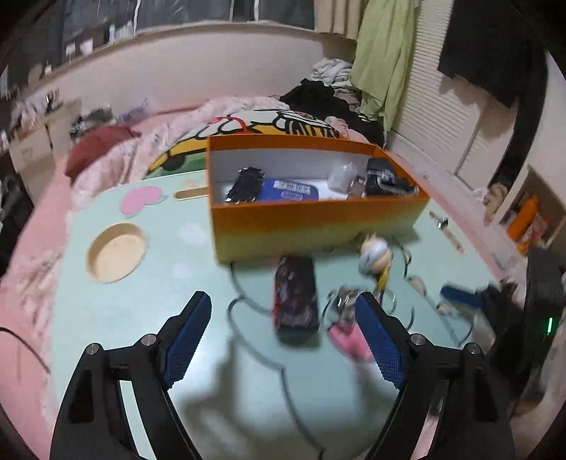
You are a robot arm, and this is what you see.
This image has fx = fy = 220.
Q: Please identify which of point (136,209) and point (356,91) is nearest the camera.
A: Point (136,209) is the nearer one.
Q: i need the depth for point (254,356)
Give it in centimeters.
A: 14.1cm from the camera.
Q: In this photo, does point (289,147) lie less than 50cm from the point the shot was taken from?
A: yes
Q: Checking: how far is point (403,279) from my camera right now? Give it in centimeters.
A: About 20.8cm.
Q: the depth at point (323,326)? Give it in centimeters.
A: Close to 16.4cm.
